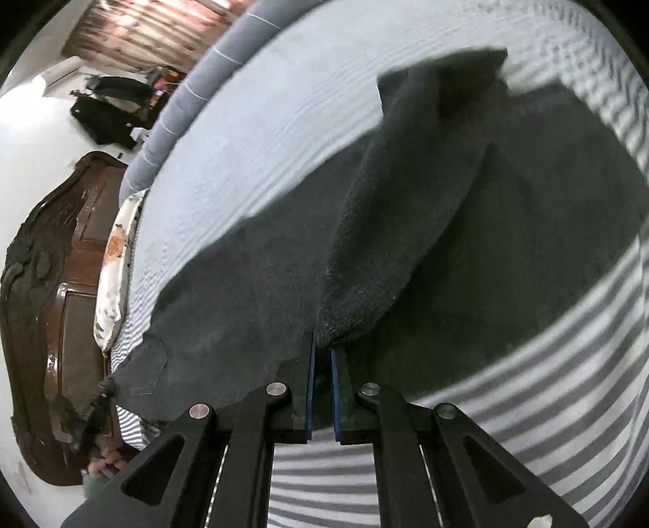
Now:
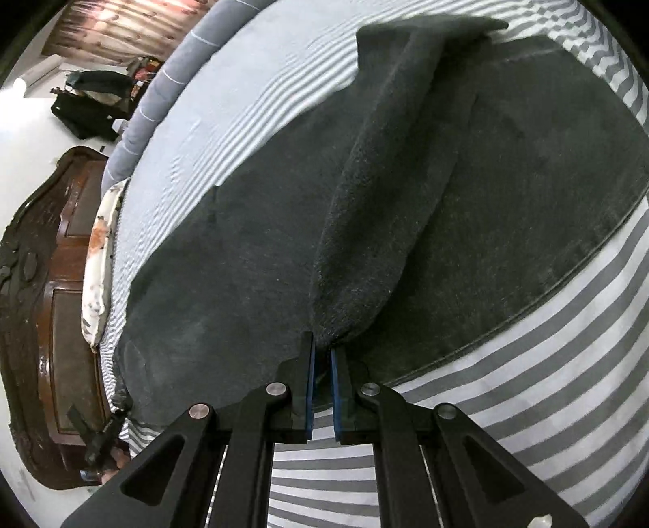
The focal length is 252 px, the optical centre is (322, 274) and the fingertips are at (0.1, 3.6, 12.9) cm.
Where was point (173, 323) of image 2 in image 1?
[193, 330]
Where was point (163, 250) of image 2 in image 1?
[190, 264]
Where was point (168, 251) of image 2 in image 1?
[195, 263]
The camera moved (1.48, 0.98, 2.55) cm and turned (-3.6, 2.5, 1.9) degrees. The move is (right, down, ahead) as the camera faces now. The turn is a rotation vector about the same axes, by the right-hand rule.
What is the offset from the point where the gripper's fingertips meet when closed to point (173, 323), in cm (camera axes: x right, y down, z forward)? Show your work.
Same point in image 1: (193, 330)
Lens distortion: too large to triangulate
Depth ~ 24.2 cm
Right of the camera ~ -16.7 cm
Down from the camera ~ 5.5 cm
Offset = (right, down, depth) - fingertips = (-16.7, 5.5, 24.2) - (0.1, 3.6, 12.9) = (-16.8, 1.9, 11.3) cm
Would closing now pinch that exact spot? no
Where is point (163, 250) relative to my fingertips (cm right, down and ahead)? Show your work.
Same point in image 1: (190, 264)
Lens distortion: too large to triangulate
Depth ~ 26.5 cm
Right of the camera ~ -19.7 cm
Down from the camera ~ -3.0 cm
Offset = (right, down, depth) - fingertips = (-19.7, -3.0, 26.5) - (0.1, 3.6, 12.9) = (-19.8, -6.6, 13.6) cm
Would closing now pinch that exact spot? no
